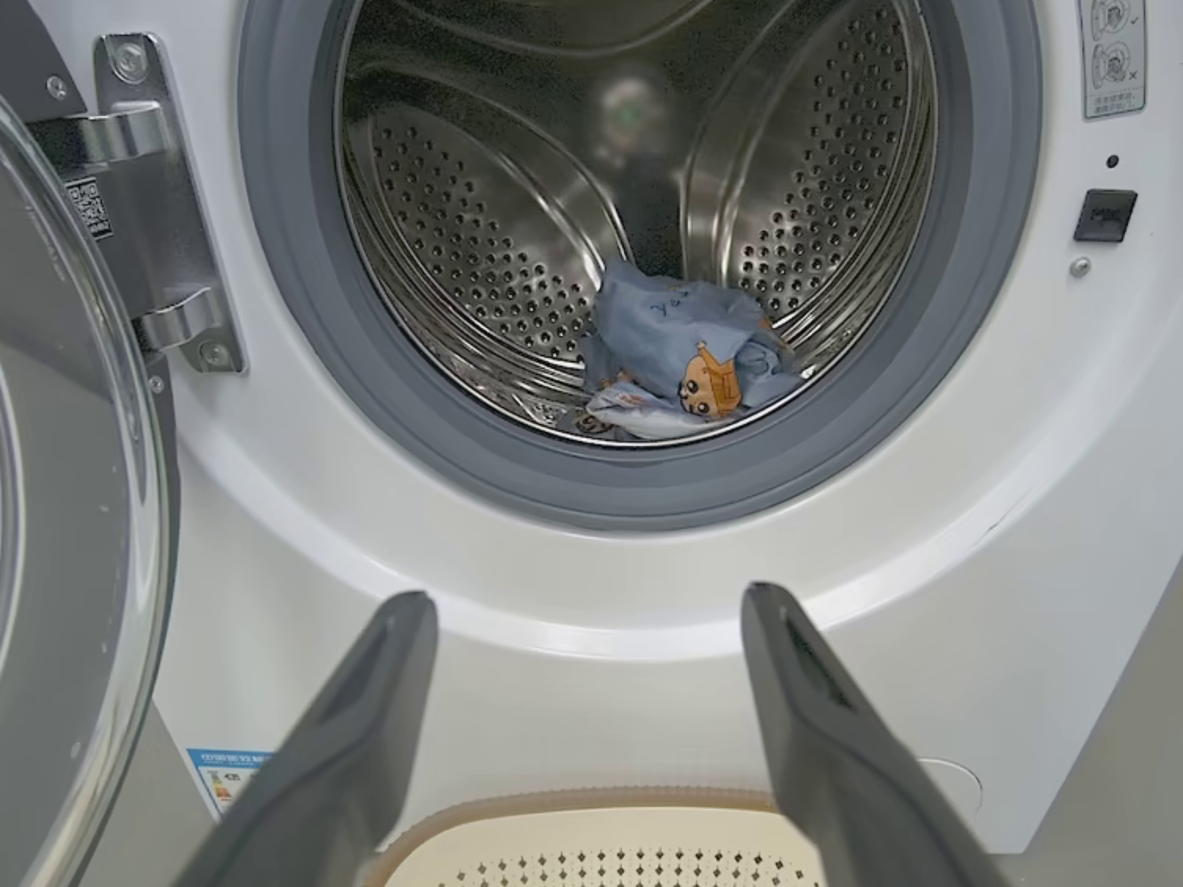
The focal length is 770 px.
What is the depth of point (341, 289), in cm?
33.1
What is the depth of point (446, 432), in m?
0.373
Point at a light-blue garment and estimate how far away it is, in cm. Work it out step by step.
Location: (665, 316)
Endpoints: (595, 325), (784, 347)
Apparent size = sqrt((784 - 595)^2 + (347 - 325)^2) = 190 px
Physical size: about 11.7 cm
Depth = focal length * physical size / apparent size = 770 * 11.7 / 190 = 47.4 cm
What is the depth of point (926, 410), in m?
0.362
